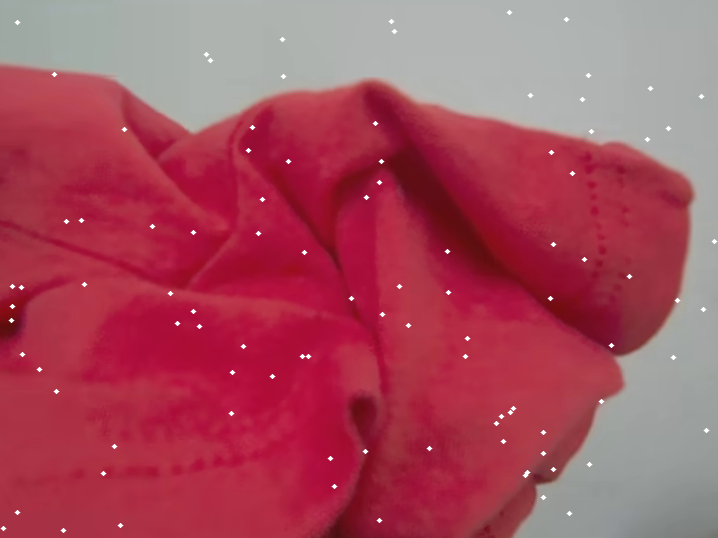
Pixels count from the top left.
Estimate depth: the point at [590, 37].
46.6 cm
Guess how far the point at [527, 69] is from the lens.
49.2 cm
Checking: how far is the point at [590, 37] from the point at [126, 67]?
50.3 cm
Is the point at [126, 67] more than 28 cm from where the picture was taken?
yes
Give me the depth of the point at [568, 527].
61.3 cm
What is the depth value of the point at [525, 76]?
49.4 cm
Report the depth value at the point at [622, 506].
58.0 cm
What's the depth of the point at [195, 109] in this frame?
63.7 cm
